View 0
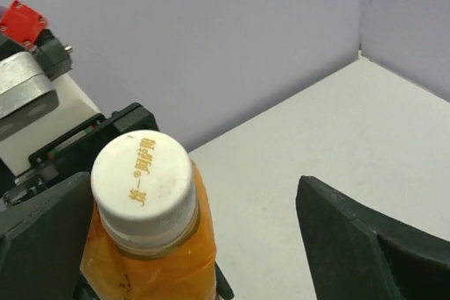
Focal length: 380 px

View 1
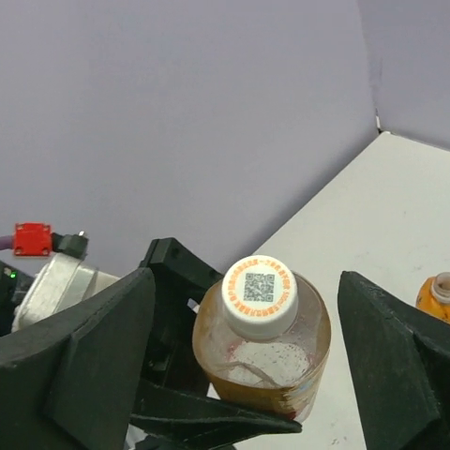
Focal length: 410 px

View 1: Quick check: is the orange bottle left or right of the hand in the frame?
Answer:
Right
